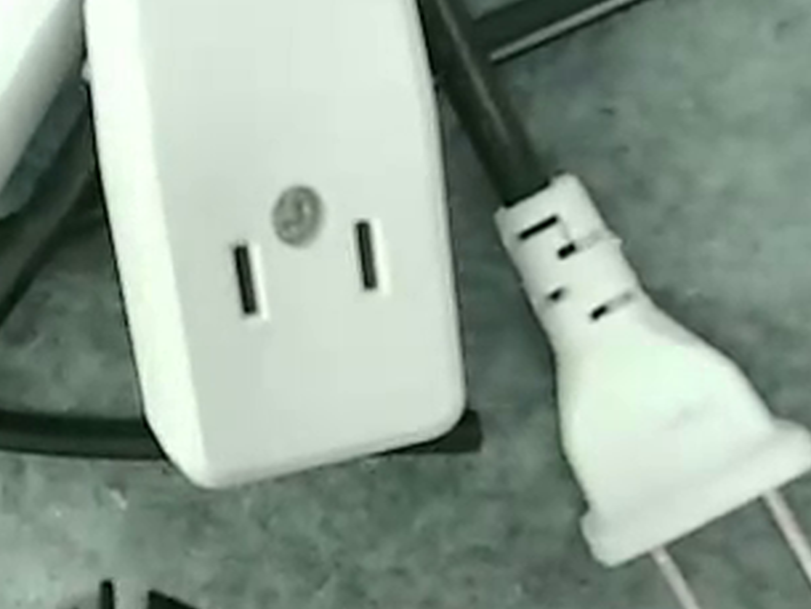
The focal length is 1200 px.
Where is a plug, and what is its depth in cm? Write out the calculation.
Position in the image: (674, 442)
Edge pixels: (583, 487), (726, 356)
Size in pixels = sqrt((726 - 583)^2 + (487 - 356)^2) = 194 px
True size ≈ 1.9 cm
Depth = focal length * true size / size in pixels = 1200 * 1.9 / 194 = 11.8 cm
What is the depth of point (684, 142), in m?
0.130
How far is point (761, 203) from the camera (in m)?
0.130
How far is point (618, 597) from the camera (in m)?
0.137
